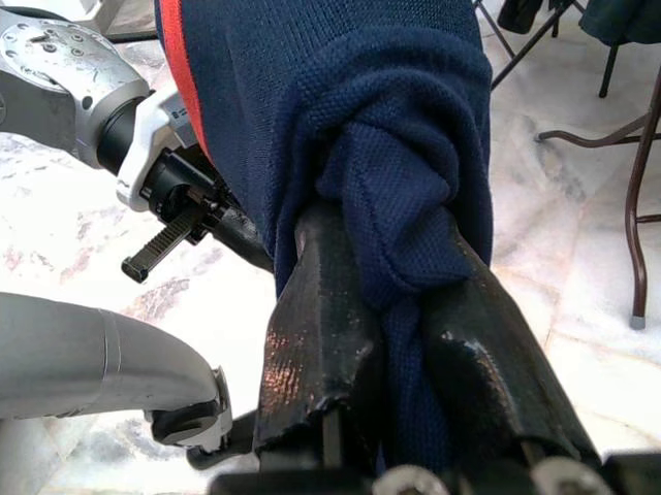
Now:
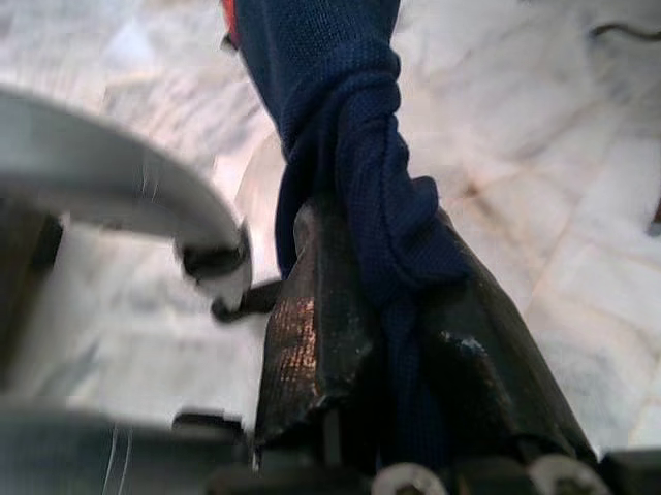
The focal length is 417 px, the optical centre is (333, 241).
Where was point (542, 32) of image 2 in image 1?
[494, 140]
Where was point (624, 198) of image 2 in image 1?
[601, 292]
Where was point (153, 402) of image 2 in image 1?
out of view
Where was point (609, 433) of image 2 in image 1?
out of view
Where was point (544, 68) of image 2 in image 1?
[501, 172]
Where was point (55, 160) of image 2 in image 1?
[2, 365]
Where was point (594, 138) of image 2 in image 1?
[560, 235]
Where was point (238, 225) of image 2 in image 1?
[214, 373]
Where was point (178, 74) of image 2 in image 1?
hidden
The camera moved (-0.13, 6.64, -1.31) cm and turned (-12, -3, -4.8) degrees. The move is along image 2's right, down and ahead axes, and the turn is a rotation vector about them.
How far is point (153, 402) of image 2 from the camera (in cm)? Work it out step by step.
Same point in image 1: out of view, so can't triangulate
Depth ~ 81.2 cm
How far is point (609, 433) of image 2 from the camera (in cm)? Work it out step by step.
Same point in image 1: out of view, so can't triangulate
Depth ~ 69.3 cm
